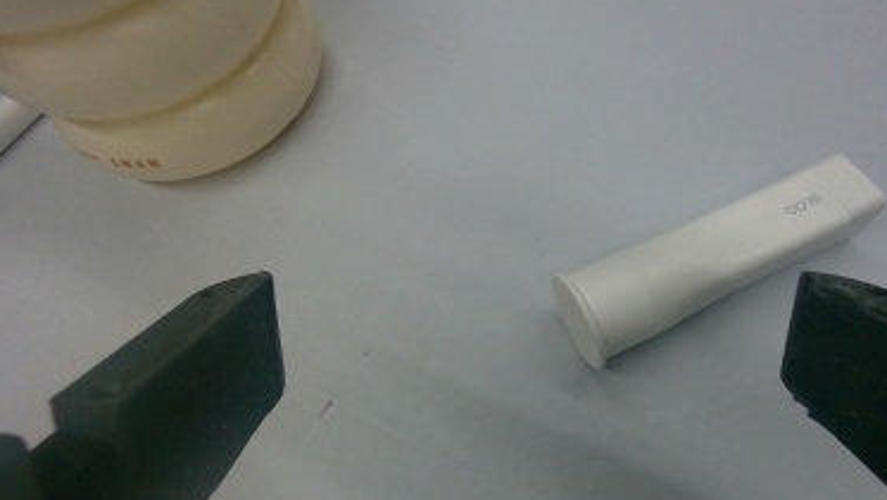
Operator: Please, the length of the tube at pixel (714, 255) (inches)?
Robot: 3.4
Operator: Looking at the picture, what's the actual width of the tube at pixel (714, 255) (inches)?
Robot: 0.8
Operator: Which is the closer of the two, the cup at pixel (158, 72) or the tube at pixel (714, 255)?
Robot: tube
